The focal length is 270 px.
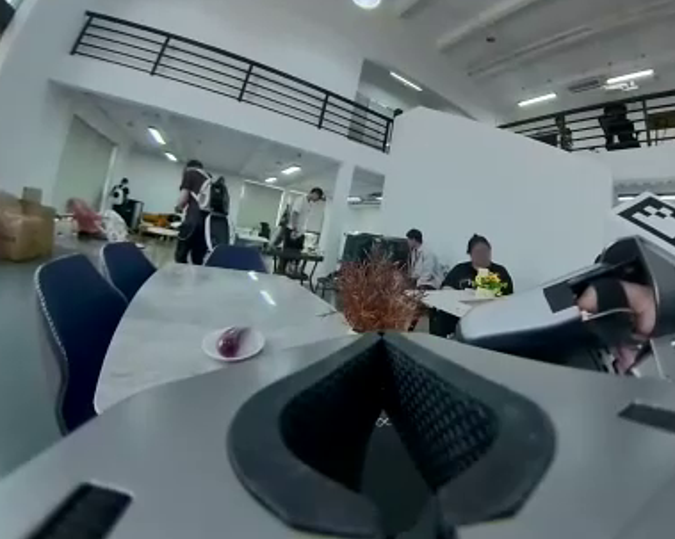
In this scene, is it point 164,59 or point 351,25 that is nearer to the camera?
point 164,59

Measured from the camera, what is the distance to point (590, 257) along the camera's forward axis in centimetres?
191.6

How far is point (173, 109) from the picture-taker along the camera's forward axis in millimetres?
3316

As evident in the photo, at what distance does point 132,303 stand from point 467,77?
8158 mm

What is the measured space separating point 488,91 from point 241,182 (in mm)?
8011

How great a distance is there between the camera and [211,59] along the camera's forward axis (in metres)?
3.326

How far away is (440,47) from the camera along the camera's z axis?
4824mm

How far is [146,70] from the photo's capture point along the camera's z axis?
305.3 cm

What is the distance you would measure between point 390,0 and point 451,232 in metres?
5.419

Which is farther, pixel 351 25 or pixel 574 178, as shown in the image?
pixel 351 25

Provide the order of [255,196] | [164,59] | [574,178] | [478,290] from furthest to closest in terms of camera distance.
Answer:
[255,196]
[164,59]
[574,178]
[478,290]

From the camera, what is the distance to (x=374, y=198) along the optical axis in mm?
7747

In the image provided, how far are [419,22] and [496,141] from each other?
4.457 metres

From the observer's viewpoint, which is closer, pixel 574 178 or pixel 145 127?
pixel 574 178

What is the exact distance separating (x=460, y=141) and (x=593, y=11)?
4.671m

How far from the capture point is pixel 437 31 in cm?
450.9

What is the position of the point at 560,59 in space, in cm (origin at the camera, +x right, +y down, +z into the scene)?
(537.5, -484.8, 383.5)

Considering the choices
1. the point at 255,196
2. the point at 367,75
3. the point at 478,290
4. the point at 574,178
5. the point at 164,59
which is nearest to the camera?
the point at 478,290

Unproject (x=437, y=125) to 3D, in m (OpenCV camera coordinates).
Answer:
(1.591, -2.290, 3.695)

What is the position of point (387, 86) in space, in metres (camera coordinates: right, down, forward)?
(1.260, -4.919, 6.049)

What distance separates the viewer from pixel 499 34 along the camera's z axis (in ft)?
12.895

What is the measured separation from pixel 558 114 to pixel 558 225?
107.13 inches

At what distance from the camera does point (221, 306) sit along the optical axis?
0.856 m
